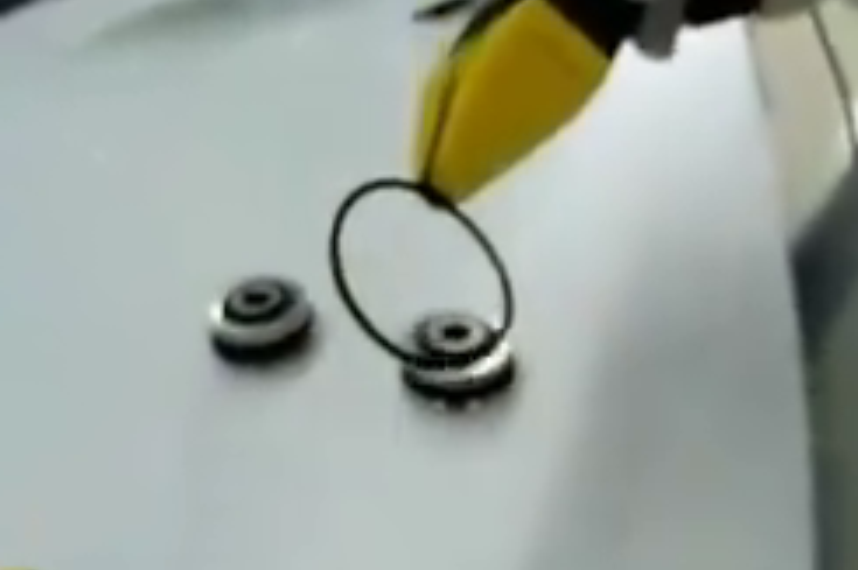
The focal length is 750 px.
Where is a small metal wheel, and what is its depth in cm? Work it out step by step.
Position in the image: (260, 323)
Endpoints: (211, 321), (313, 321)
Span in pixels = 313 − 211 = 102 px
Physical span ≈ 4.0 cm
Depth = focal length × physical span ÷ span in pixels = 750 × 4.0 ÷ 102 = 29.4 cm
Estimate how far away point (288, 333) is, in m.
0.28
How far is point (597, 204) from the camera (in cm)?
39.4
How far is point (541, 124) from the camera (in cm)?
16.4
